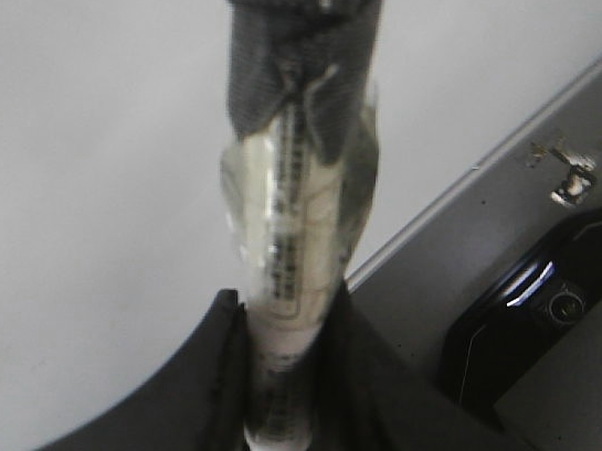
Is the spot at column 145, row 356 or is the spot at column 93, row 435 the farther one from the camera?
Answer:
spot at column 145, row 356
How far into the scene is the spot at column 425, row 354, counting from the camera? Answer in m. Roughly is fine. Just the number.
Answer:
1.07
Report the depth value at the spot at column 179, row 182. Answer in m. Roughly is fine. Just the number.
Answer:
0.27
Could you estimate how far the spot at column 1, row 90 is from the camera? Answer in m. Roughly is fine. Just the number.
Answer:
0.20
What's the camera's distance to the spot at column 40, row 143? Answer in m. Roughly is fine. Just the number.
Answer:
0.22
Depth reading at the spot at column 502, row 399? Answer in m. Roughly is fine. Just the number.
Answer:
0.86
